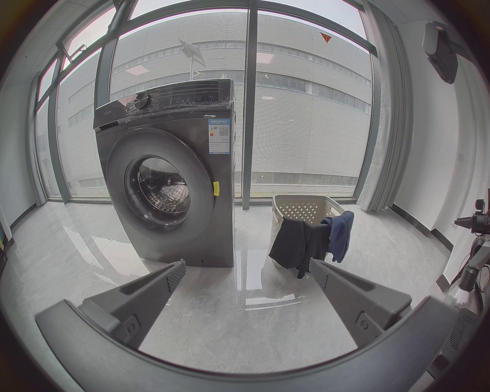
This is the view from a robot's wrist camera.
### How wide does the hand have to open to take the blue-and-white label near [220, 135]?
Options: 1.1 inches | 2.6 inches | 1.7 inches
2.6 inches

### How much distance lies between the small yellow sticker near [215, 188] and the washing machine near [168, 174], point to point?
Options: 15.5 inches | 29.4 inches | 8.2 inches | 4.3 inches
8.2 inches

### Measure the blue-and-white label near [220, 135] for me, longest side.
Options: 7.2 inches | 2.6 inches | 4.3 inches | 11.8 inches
4.3 inches

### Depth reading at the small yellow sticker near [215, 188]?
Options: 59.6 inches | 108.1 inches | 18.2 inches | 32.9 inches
18.2 inches

